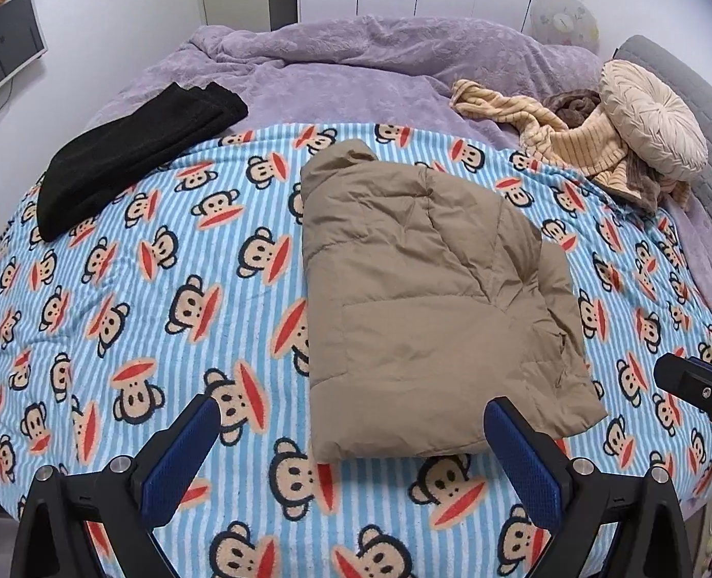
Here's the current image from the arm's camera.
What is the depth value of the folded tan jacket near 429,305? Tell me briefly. Approximately 256 mm.
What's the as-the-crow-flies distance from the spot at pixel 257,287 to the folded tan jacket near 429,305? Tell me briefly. Around 214 mm, point to point.
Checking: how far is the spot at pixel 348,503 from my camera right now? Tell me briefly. Its depth is about 249 mm.
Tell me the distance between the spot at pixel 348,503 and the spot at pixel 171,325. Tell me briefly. The distance is about 282 mm.
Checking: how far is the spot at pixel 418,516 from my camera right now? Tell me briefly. 241 mm, roughly.
